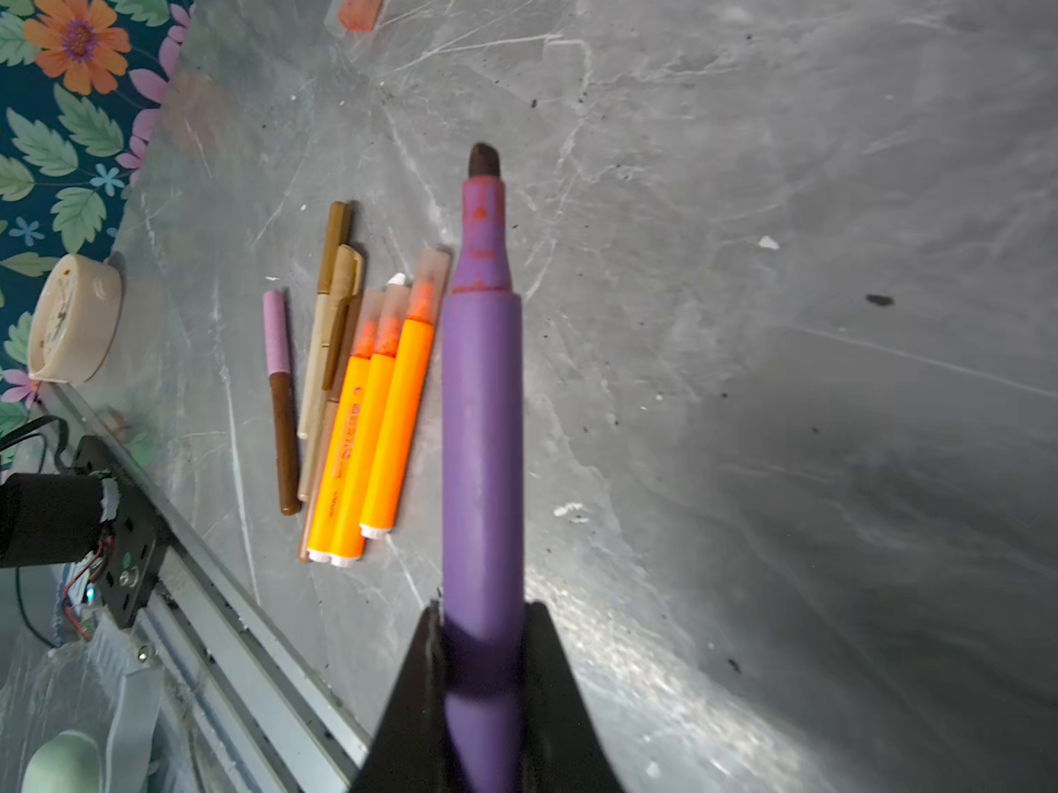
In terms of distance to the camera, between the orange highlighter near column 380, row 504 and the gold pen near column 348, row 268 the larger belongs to the gold pen.
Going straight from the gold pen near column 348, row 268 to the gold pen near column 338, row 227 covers 27 mm.
